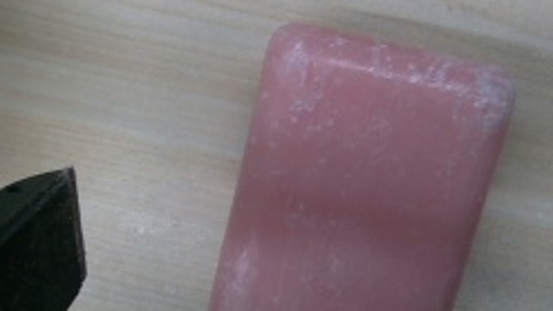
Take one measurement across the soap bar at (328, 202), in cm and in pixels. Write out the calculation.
Physical span ≈ 5.0 cm
Edges: (240, 178), (471, 243)
Apparent span = √((471 - 240)² + (243 - 178)²) = 240 px
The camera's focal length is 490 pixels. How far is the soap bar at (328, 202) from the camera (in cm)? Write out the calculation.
Depth = focal length · physical span / apparent span = 490 · 5.0 / 240 = 10.2 cm
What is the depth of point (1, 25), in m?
0.146
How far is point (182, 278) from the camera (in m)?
0.144
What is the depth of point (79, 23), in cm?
14.2
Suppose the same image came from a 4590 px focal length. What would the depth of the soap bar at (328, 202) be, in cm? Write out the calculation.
Depth = focal length · physical span / apparent span = 4590 · 5.0 / 240 = 95.6 cm
